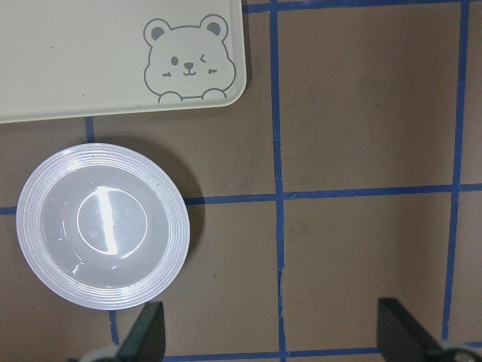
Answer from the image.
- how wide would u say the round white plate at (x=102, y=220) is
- 22.2 cm
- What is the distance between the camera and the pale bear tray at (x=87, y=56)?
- 43.5 cm
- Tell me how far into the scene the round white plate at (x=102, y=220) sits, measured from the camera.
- 47.3 cm
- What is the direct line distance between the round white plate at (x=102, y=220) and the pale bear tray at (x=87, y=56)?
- 21.3 cm
